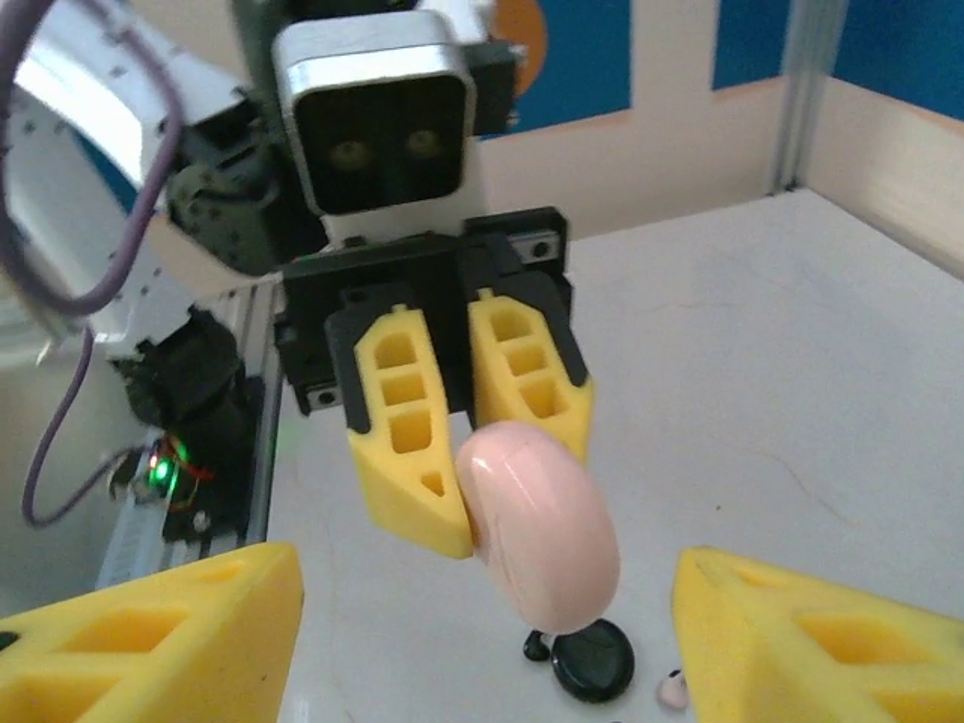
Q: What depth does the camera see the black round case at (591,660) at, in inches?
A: 13.6 in.
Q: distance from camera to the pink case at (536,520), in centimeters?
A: 11.8 cm.
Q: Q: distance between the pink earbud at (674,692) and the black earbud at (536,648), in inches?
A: 3.2 in.
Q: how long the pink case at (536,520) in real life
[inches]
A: 1.9 in.
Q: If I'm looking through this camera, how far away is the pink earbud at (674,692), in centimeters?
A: 33.6 cm.
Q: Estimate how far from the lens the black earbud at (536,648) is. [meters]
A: 0.363 m.
